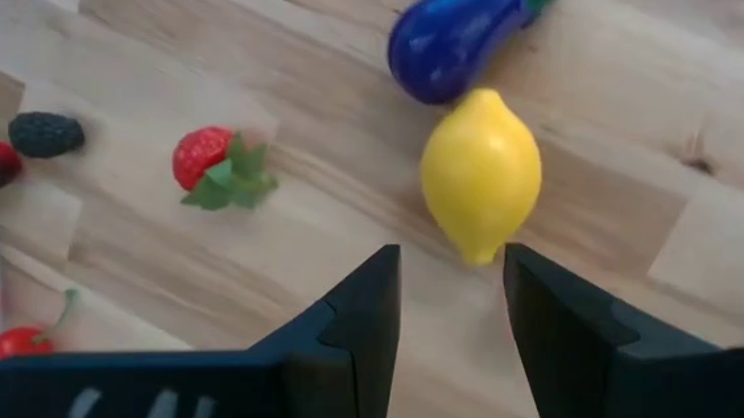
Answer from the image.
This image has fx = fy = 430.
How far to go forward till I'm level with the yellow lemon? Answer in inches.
1.6

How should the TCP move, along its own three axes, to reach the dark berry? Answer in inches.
left by 7.3, up by 0.4 and forward by 4.0

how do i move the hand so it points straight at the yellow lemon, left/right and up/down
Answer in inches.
right by 0.5 and up by 0.1

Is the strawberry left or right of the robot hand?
left

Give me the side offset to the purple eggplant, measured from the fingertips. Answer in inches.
right by 0.2

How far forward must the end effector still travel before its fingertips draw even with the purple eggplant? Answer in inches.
2.5

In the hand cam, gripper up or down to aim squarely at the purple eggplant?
up

